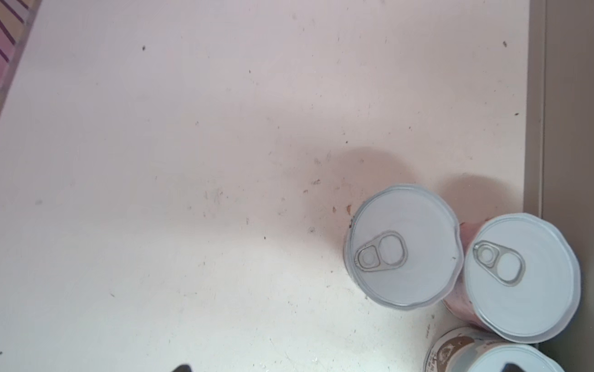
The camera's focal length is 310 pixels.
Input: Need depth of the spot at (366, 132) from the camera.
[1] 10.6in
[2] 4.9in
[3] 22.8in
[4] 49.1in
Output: 1
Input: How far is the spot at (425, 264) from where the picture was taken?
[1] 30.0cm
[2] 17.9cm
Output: 2
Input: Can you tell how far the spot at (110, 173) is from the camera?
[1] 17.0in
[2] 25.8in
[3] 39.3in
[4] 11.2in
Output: 4
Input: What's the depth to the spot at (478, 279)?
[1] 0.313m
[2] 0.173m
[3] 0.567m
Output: 2
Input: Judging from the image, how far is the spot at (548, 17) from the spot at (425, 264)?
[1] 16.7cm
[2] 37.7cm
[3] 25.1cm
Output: 3
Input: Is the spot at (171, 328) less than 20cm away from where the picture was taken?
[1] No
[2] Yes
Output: 1
